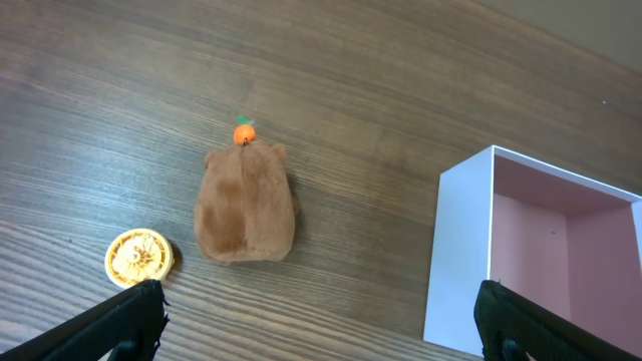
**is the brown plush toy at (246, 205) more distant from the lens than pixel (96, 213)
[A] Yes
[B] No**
B

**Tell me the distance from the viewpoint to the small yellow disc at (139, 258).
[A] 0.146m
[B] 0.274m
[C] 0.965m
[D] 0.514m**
B

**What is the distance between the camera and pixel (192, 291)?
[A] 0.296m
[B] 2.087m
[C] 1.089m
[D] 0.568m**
A

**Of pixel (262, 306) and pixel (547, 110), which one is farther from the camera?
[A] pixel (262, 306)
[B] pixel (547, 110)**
B

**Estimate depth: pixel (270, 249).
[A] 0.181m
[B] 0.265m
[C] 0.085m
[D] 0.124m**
B

